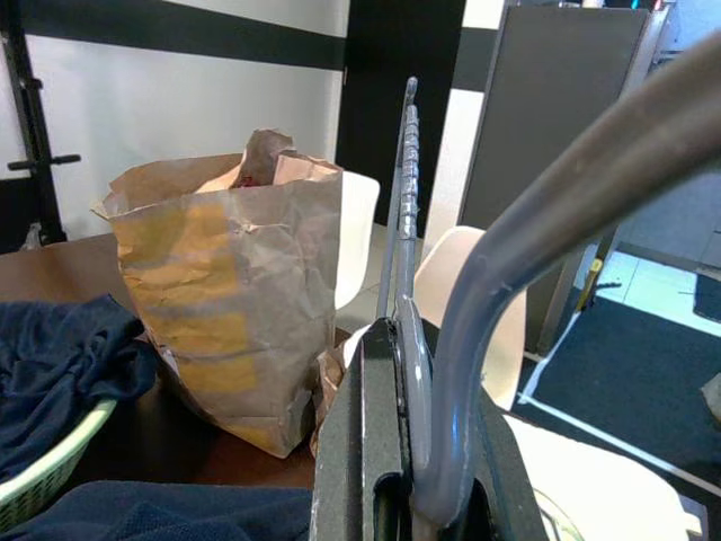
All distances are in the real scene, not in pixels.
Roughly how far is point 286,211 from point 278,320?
0.104 metres

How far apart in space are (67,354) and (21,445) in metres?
0.093

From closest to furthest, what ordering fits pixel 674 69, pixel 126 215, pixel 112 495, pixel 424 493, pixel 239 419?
pixel 674 69 < pixel 424 493 < pixel 112 495 < pixel 126 215 < pixel 239 419

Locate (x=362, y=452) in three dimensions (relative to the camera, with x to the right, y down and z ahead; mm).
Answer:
(0, 28, 66)

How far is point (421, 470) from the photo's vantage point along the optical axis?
0.208 ft

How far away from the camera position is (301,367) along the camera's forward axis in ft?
1.524

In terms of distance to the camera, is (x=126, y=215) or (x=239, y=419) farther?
(x=239, y=419)

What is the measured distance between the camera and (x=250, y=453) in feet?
1.560

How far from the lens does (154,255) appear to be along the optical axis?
0.377m

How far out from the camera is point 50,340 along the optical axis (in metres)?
0.478

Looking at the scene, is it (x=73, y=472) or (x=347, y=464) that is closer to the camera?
(x=347, y=464)

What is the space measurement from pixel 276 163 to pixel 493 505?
1.586ft

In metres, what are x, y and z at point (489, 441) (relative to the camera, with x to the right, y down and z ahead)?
(0.020, 0.028, 0.070)

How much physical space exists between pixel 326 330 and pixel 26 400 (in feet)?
0.880

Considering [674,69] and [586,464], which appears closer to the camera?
[674,69]

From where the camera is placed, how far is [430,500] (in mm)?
62

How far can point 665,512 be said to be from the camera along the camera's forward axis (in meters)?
0.438

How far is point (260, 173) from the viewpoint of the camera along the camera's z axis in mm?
495

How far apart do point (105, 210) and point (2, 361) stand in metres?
0.163

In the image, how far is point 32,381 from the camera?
1.248 feet

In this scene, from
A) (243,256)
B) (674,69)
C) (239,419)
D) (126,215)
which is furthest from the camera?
(239,419)

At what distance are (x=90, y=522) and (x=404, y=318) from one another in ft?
0.918

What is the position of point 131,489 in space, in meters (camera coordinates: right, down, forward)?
(-0.144, 0.143, 0.286)
